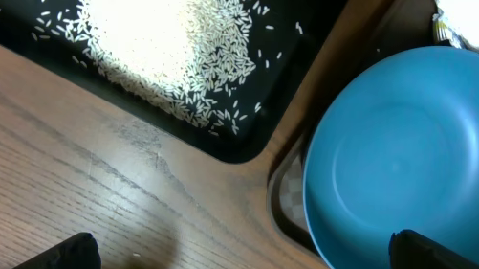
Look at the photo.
How much farther forward along the gripper's axis is the dark-blue bowl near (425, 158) than the fingertips, in mm?
178 mm
How far do the fingertips need to slide left or right to match up with the dark-blue bowl, in mm?
170 mm to the right
